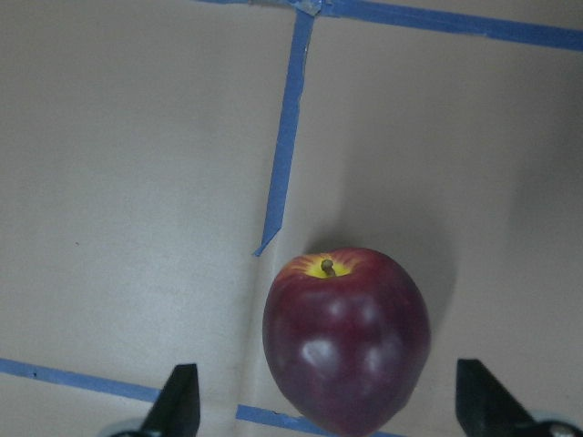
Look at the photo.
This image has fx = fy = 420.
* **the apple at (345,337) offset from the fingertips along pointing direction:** 2.6 cm
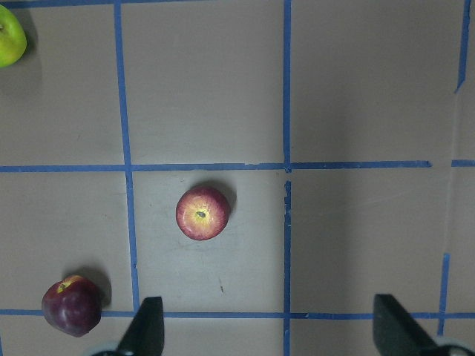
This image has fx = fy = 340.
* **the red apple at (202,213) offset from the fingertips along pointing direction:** 30.3 cm
